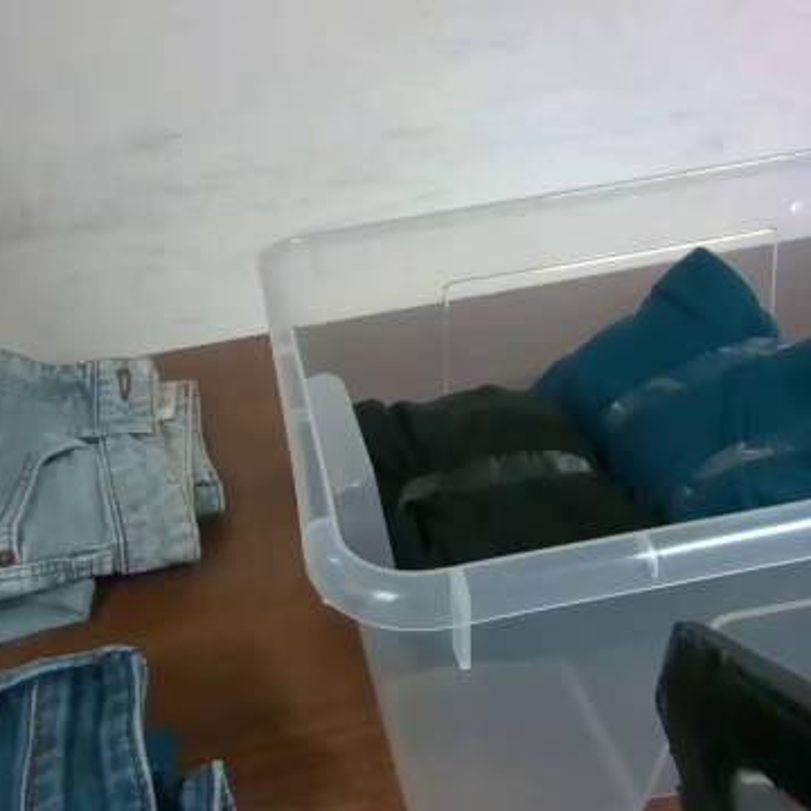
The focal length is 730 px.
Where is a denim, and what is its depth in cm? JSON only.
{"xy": [30, 485], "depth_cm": 39.2}
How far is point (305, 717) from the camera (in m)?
0.29
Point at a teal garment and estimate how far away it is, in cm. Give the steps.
Pixel: (701, 314)
Edges: (574, 422), (747, 284)
Apparent size = √((747 − 574)² + (422 − 284)²) = 221 px
Real size ≈ 10.8 cm
Depth = focal length × real size ÷ apparent size = 730 × 10.8 ÷ 221 = 35.7 cm
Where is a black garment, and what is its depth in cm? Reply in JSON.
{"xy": [496, 492], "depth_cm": 31.1}
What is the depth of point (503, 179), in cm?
60.5
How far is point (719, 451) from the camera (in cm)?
29.5
